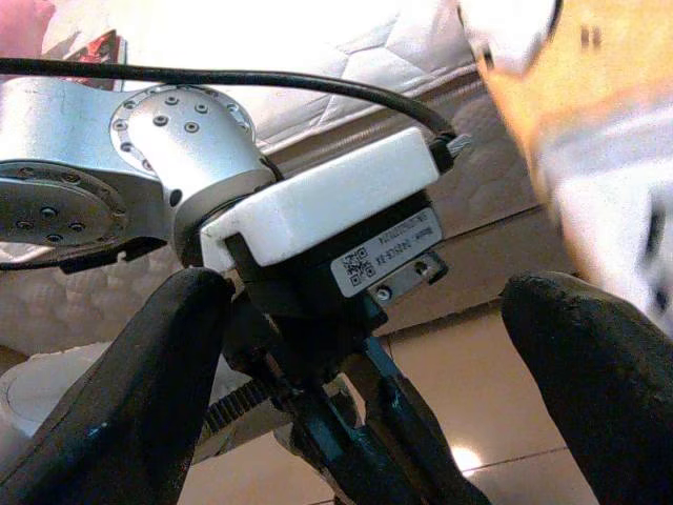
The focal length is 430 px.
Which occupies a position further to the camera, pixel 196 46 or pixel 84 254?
pixel 196 46

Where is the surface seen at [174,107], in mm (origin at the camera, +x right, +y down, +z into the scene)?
(-65, -57, 171)

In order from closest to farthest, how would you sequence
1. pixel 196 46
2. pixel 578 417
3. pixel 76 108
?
pixel 578 417, pixel 76 108, pixel 196 46

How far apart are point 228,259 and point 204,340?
0.03 metres

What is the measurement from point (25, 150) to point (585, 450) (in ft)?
0.59

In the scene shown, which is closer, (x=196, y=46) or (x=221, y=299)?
(x=221, y=299)

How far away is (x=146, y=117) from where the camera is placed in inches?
6.59

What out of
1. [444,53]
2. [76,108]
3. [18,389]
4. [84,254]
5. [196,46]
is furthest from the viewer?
[196,46]

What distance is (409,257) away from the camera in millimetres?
105

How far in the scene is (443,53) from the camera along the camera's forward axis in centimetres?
40.9

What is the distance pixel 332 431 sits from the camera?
130mm

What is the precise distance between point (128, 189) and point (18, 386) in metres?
0.15

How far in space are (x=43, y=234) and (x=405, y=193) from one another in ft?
0.49

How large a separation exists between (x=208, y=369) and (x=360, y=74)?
1.315 feet

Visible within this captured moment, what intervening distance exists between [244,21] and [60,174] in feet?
1.38

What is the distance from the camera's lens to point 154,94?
172 millimetres

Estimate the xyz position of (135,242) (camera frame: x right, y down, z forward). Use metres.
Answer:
(-0.094, -0.003, 0.201)

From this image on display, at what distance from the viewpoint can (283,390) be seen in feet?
0.43

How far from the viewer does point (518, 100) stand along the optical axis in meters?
0.29

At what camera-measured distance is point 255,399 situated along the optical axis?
145 millimetres

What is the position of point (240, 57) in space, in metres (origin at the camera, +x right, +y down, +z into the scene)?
(-0.106, -0.214, 0.475)

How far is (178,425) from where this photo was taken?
0.237 ft

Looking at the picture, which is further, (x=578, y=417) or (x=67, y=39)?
(x=67, y=39)
